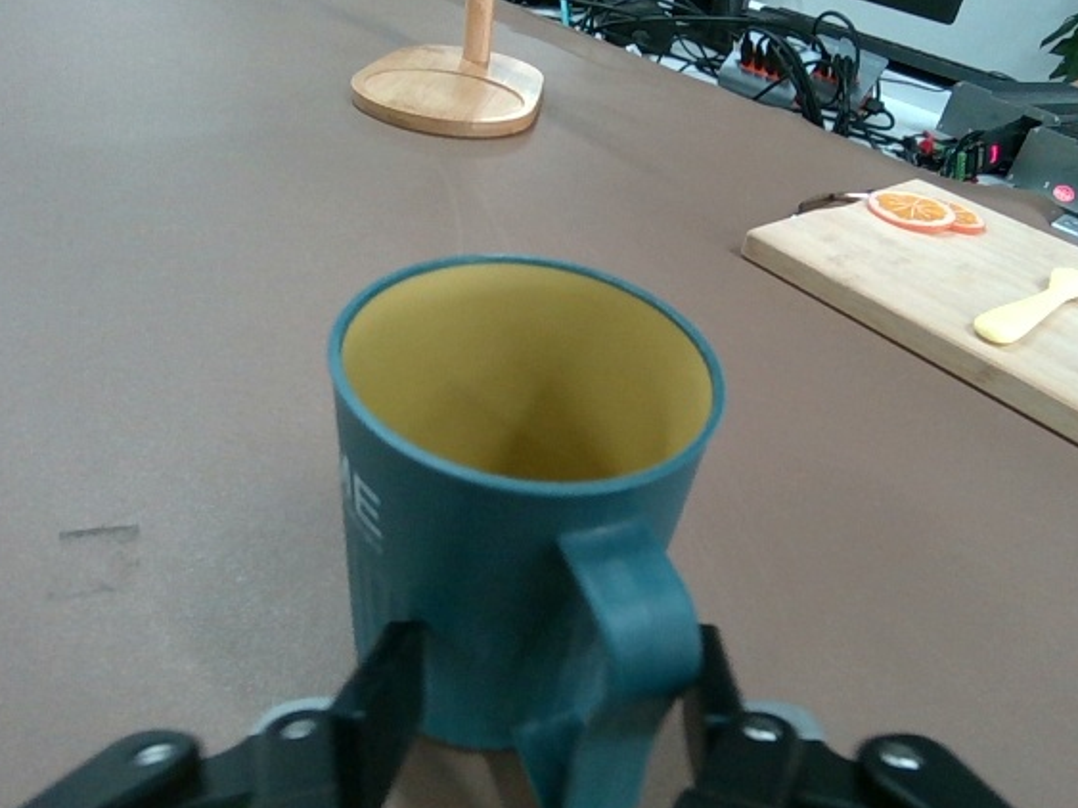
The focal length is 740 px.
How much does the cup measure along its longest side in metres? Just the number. 0.116
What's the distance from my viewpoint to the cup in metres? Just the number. 0.193
